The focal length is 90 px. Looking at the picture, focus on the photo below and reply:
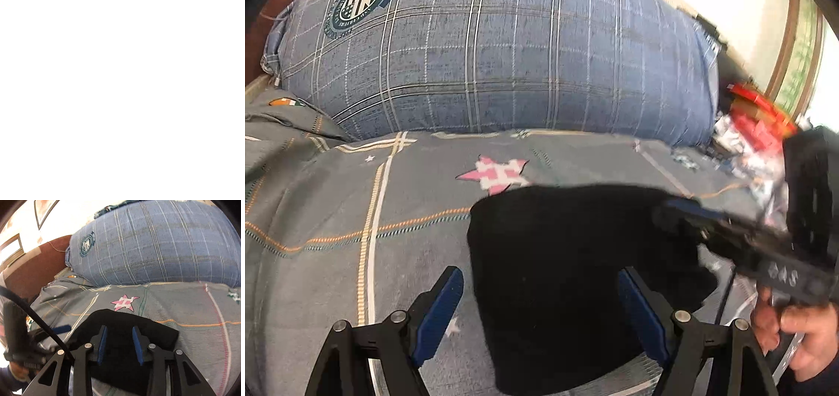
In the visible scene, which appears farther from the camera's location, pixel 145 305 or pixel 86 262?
pixel 86 262

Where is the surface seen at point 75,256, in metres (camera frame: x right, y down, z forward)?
(-0.300, -0.326, 0.527)

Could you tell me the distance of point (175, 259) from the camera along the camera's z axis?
11.41 inches

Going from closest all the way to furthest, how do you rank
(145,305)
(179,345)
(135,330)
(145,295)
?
1. (135,330)
2. (179,345)
3. (145,305)
4. (145,295)

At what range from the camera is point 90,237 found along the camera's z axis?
0.43 m

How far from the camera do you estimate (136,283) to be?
1.444 ft

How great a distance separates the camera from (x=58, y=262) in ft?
1.95

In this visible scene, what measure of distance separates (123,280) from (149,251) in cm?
19.2

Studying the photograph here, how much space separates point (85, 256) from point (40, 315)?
0.42 m

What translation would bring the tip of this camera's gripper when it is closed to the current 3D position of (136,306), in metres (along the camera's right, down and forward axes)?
(0.050, -0.027, 0.141)

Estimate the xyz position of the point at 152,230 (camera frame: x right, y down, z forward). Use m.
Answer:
(0.139, -0.308, 0.281)

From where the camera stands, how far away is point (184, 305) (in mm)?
206

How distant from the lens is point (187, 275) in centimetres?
29.6

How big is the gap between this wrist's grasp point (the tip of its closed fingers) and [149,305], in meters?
0.15

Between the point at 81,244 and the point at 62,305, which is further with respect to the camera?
the point at 81,244

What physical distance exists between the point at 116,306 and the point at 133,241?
0.968ft

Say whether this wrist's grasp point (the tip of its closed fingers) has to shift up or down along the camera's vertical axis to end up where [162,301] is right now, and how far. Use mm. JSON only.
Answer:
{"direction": "up", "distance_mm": 41}

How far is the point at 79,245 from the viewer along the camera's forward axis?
1.593 ft

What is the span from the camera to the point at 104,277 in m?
0.49

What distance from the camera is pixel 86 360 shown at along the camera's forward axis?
0.06 meters

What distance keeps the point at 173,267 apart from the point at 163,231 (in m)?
0.16

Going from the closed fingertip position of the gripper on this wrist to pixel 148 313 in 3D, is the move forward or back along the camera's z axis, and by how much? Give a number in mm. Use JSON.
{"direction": "forward", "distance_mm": 102}

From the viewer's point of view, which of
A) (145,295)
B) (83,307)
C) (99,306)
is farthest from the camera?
(83,307)

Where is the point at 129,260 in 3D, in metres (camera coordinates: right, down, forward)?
(0.046, -0.193, 0.386)

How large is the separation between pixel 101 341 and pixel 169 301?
0.745ft

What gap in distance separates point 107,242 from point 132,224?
158 mm

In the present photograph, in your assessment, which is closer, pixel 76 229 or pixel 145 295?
pixel 145 295
